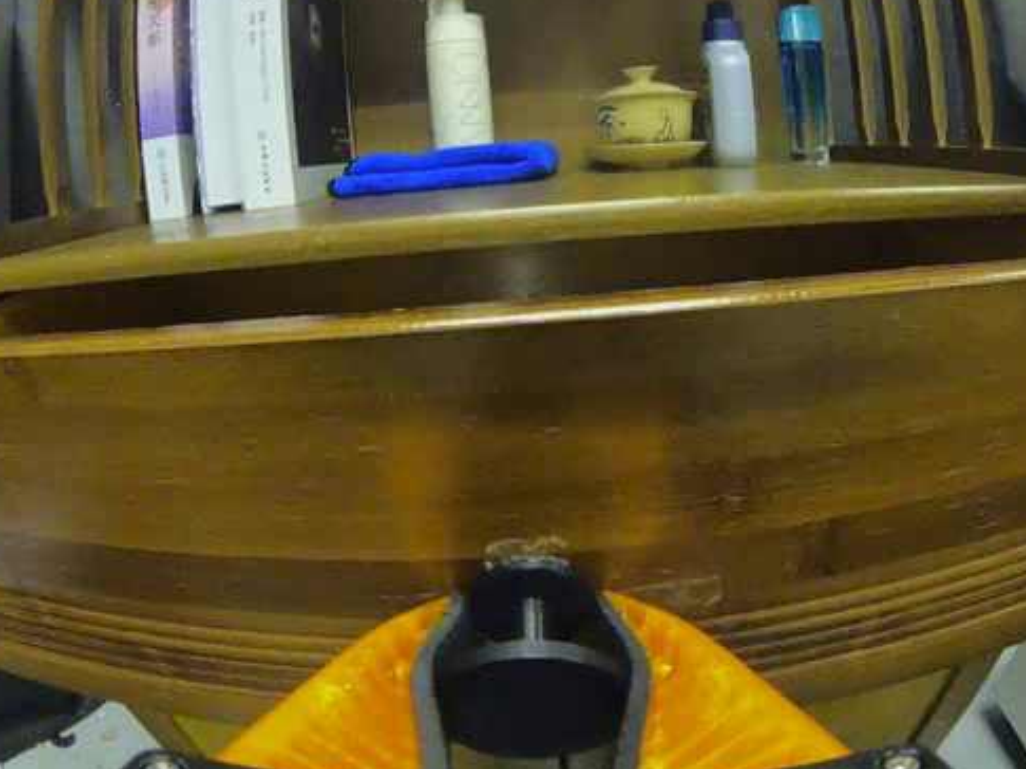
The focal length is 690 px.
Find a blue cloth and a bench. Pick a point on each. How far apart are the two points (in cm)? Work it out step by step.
Blue cloth: pixel (444, 167), depth: about 43.3 cm
Bench: pixel (533, 218), depth: about 24.0 cm
Offset across the image: about 9.1 cm
Depth offset = 43.3 - 24.0 = 19.3 cm
Distance = sqrt(offset across the image^2 + depth offset^2) = sqrt(9.1^2 + 19.3^2) = 21.3 cm
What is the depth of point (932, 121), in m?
0.374
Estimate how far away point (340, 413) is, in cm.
12.7
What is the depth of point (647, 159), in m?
0.462
